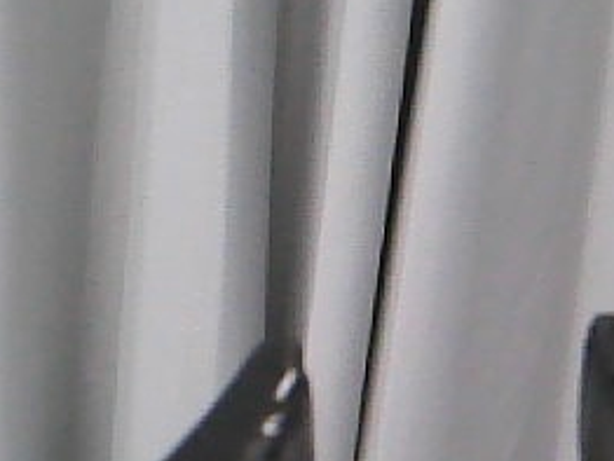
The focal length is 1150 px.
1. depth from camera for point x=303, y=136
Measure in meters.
0.682 meters or so.
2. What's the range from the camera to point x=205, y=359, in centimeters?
Looks like 69.4 centimeters.
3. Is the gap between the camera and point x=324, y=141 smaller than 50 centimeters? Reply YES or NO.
NO
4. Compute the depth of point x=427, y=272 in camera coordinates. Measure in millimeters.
Around 665 millimeters.
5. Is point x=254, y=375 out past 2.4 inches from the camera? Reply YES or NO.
YES
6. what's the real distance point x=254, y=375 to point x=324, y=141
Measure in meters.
0.562 meters
